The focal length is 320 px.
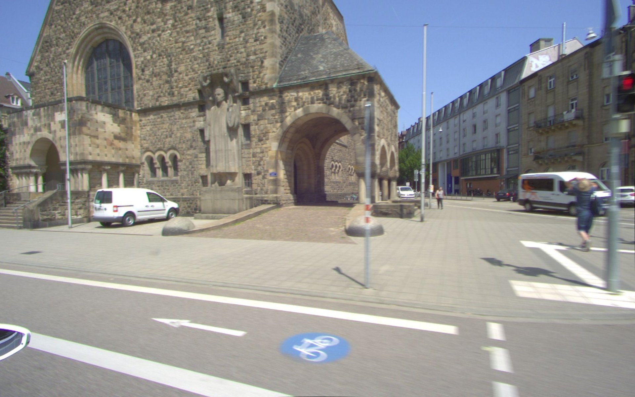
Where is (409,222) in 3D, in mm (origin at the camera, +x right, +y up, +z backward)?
(3874, -722, -13741)

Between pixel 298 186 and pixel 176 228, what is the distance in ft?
35.6

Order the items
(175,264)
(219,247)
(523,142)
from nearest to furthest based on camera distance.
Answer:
1. (175,264)
2. (219,247)
3. (523,142)

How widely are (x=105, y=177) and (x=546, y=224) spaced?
76.3ft

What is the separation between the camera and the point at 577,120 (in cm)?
3447

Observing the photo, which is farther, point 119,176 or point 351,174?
point 351,174

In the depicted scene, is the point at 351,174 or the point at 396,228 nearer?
the point at 396,228

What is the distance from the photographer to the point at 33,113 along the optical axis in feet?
65.7

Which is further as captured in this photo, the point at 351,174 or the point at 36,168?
the point at 351,174

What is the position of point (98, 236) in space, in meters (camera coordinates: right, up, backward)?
(-8.34, -1.16, -12.32)

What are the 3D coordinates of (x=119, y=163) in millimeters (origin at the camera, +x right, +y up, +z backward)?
(-12334, 2430, -20191)

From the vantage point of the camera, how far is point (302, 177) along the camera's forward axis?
22.1m

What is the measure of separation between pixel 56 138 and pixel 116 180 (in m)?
4.55

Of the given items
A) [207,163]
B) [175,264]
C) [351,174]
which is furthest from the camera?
[351,174]

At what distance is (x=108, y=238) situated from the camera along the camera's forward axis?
466 inches

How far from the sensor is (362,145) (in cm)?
1580

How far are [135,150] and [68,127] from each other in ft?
17.9

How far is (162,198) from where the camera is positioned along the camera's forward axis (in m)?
17.7

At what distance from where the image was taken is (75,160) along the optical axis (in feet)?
61.1

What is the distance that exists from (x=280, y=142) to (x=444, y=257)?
39.7 ft

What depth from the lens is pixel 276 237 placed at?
436 inches

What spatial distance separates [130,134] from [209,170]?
6236mm

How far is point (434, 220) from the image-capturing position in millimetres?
14389
